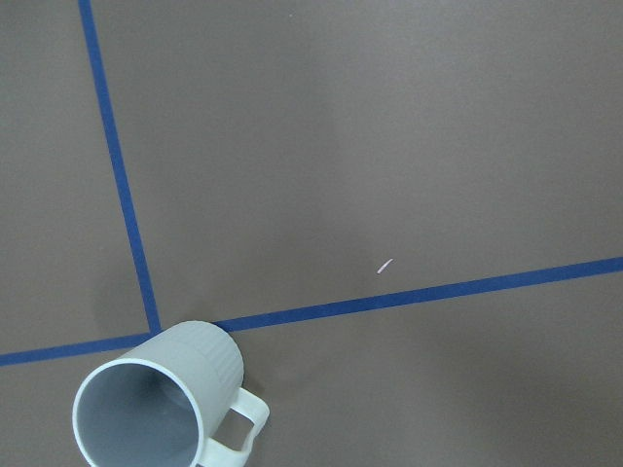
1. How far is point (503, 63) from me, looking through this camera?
0.310 meters
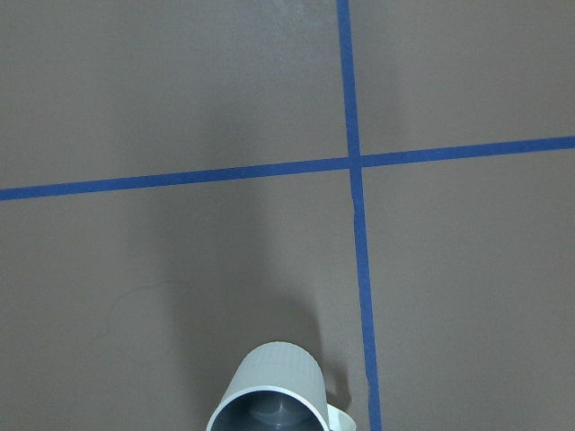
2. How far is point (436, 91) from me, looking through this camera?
0.347 meters
